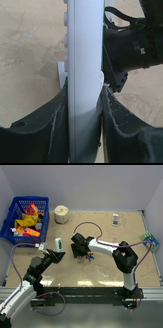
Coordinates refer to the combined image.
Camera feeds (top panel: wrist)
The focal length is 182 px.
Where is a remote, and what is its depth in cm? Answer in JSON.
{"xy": [84, 38], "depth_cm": 8.6}
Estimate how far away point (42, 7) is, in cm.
39.3
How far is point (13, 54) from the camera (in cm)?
29.9
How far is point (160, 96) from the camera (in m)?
0.533
